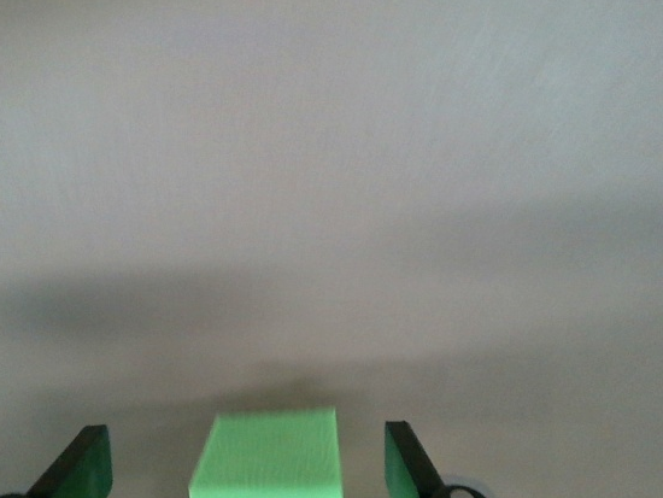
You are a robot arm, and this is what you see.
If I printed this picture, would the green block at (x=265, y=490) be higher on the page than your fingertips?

no

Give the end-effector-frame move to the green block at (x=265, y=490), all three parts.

5 mm right, 27 mm down, 6 mm forward

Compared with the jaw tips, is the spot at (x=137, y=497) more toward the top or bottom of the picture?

bottom

